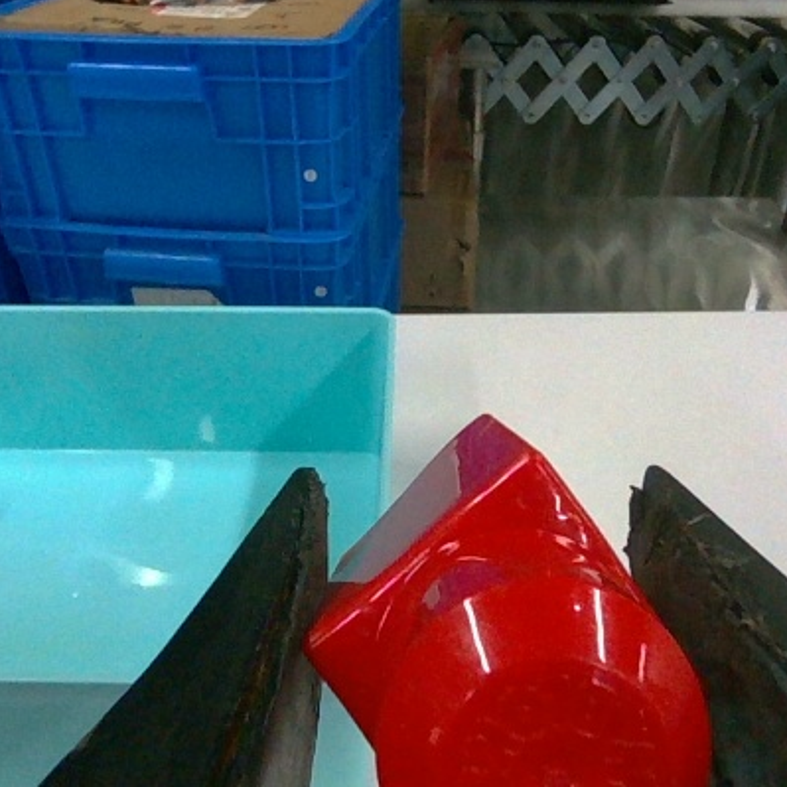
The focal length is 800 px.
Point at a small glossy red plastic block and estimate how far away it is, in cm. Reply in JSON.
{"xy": [488, 643], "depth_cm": 6.7}
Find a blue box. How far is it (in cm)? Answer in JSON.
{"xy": [204, 135], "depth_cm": 63.3}
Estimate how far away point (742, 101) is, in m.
1.53
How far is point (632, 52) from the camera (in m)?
1.48
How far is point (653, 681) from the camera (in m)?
0.07
